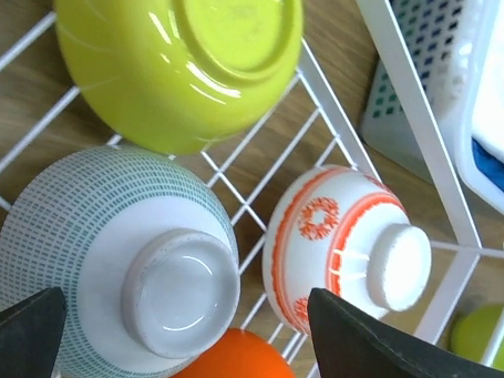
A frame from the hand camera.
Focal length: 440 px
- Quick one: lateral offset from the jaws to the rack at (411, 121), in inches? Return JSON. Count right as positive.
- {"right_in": 5}
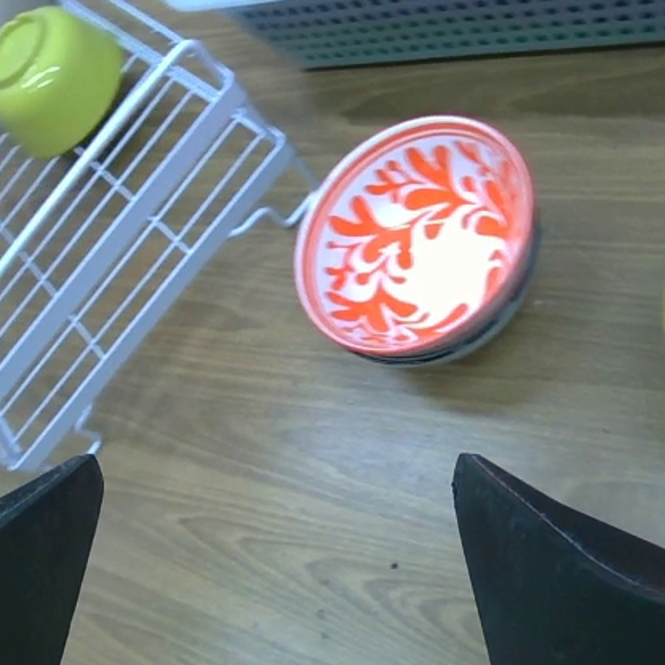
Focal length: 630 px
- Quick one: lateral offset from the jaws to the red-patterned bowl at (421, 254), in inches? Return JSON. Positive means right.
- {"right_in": 3}
